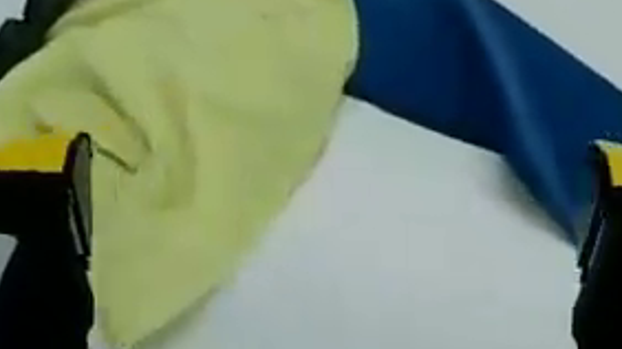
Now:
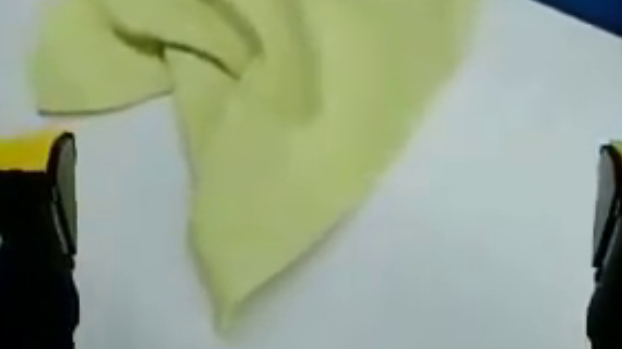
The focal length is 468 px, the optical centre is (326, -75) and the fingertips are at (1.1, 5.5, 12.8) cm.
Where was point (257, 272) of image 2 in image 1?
[144, 325]
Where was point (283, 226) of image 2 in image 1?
[166, 291]
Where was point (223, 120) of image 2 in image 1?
[118, 207]
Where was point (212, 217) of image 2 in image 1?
[109, 283]
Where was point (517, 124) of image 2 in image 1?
[369, 217]
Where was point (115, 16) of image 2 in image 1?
[34, 112]
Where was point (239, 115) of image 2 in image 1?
[131, 203]
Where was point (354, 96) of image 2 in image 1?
[226, 190]
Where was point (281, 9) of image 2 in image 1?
[169, 115]
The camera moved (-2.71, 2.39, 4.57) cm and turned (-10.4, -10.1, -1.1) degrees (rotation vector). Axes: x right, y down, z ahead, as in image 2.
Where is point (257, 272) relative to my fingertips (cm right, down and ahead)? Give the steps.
In image 1: (144, 325)
Lens distortion: too large to triangulate
Depth by eye ≈ 14.1 cm
Right of the camera ≈ -2.6 cm
Down from the camera ≈ 13.2 cm
Offset = (right, down, depth) − fingertips = (-2.6, 13.2, 14.1) − (1.1, 5.5, 12.8) = (-3.7, 7.7, 1.3) cm
Between the fingers? no
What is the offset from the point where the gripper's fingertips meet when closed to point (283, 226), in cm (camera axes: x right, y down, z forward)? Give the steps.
In image 1: (166, 291)
Lens distortion: too large to triangulate
Depth by eye ≈ 16.2 cm
Right of the camera ≈ -1.8 cm
Down from the camera ≈ 12.3 cm
Offset = (right, down, depth) − fingertips = (-1.8, 12.3, 16.2) − (1.1, 5.5, 12.8) = (-2.9, 6.8, 3.4) cm
Between the fingers? no
